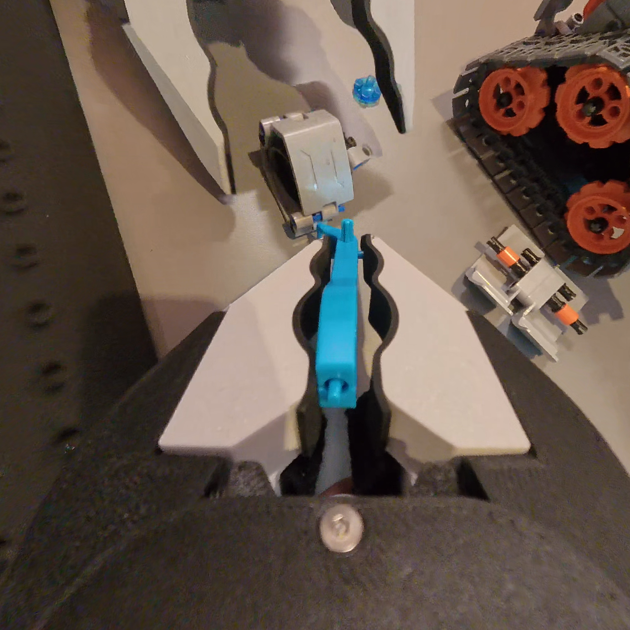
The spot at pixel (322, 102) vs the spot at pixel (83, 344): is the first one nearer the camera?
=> no
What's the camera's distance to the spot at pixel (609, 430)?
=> Its depth is about 17.3 cm.
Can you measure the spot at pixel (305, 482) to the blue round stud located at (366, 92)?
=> Estimated: 19.0 cm.
